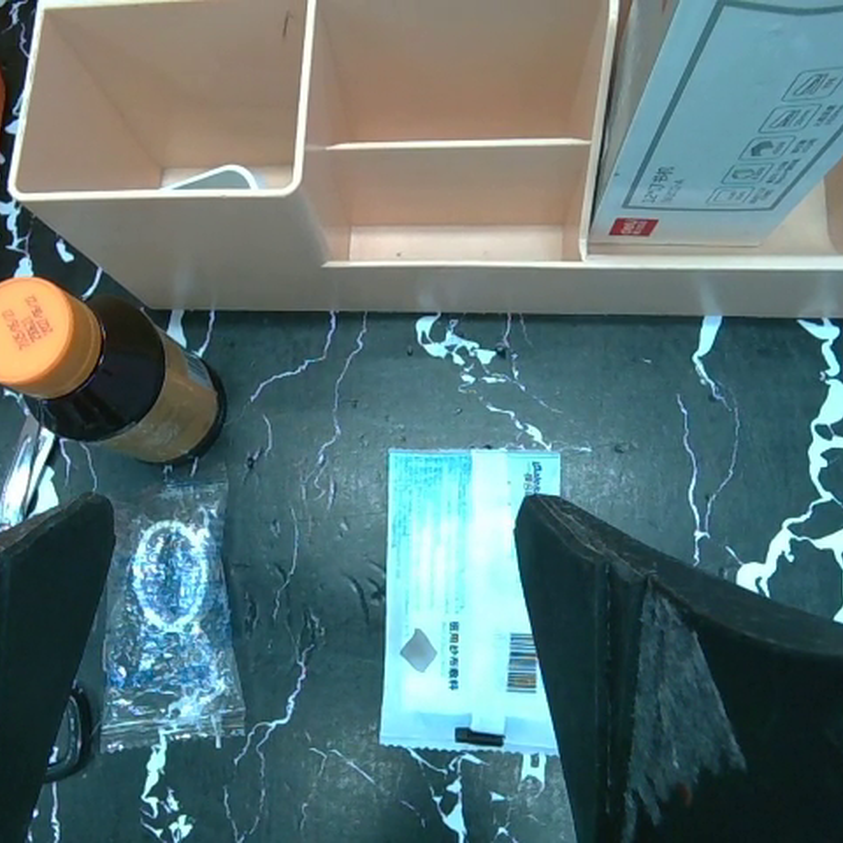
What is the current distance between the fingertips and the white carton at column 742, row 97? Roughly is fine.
The fingertips are 0.13m from the white carton at column 742, row 97.

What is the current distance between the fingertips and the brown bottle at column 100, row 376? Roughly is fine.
The fingertips are 0.08m from the brown bottle at column 100, row 376.

